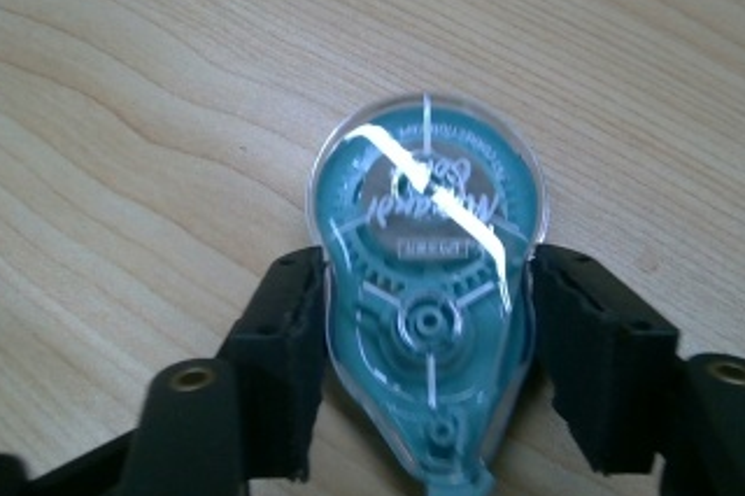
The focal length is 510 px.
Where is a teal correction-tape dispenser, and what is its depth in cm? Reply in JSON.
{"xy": [429, 285], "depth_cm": 8.6}
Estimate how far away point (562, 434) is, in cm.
10.3
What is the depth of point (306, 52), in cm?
13.7
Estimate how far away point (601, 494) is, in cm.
9.9
